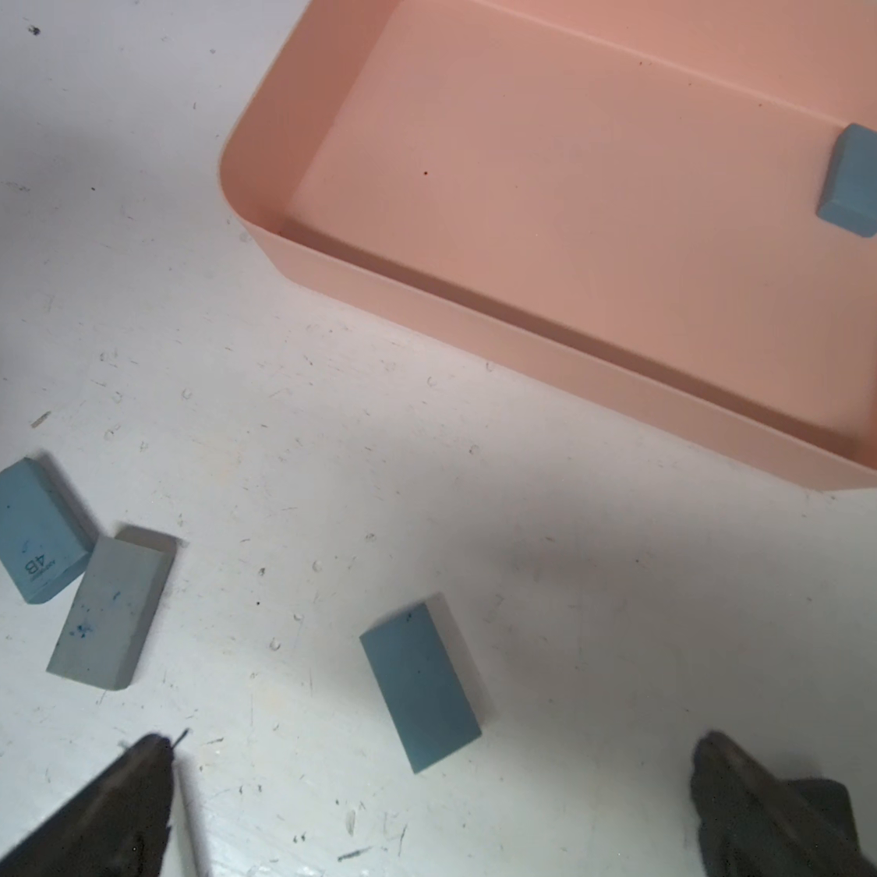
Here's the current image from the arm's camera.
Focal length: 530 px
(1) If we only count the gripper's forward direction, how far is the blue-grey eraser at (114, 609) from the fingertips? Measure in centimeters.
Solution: 7.6
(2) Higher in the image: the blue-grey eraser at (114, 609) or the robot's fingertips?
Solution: The blue-grey eraser at (114, 609)
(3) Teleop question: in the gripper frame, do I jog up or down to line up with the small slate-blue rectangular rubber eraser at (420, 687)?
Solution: down
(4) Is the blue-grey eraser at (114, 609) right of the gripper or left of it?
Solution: left
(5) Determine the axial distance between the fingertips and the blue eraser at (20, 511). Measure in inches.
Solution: 3.8
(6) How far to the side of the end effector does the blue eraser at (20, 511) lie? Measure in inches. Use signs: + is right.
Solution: -5.8
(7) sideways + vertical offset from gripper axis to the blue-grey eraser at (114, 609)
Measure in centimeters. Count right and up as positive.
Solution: -11.0, -3.3
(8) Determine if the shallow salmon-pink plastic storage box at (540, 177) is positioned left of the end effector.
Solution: Nope
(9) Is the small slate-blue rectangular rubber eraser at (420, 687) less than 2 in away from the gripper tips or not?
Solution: Nope
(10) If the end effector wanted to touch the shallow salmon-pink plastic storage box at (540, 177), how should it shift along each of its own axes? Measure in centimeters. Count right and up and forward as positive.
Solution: 4.5, 9.0, 20.0
